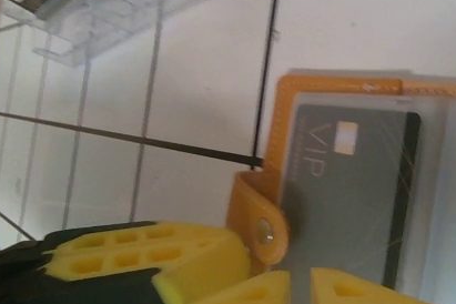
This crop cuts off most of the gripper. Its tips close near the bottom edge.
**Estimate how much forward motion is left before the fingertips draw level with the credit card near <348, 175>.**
about 5.7 centimeters

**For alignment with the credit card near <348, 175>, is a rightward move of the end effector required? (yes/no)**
yes

